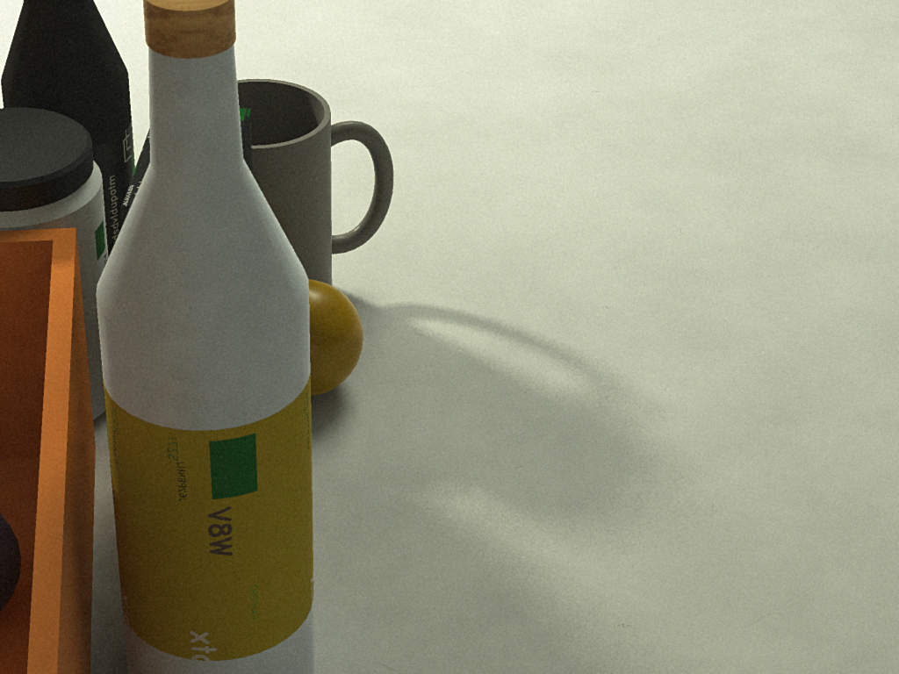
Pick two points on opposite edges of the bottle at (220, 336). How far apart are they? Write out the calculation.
True size ≈ 7.4 cm
Opposite edges: (100, 339), (309, 335)
Size in pixels = √((309 − 100)² + (339 − 335)²) = 209 px
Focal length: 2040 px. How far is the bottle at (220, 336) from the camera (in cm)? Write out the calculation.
Distance from the camera = focal length × true size ÷ size in pixels = 2040 × 7.4 ÷ 209 = 72.2 cm
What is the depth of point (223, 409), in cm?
71.9
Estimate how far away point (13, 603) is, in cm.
86.3
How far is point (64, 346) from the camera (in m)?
0.82
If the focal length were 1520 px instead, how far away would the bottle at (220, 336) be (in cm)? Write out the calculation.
Distance from the camera = focal length × true size ÷ size in pixels = 1520 × 7.4 ÷ 209 = 53.8 cm
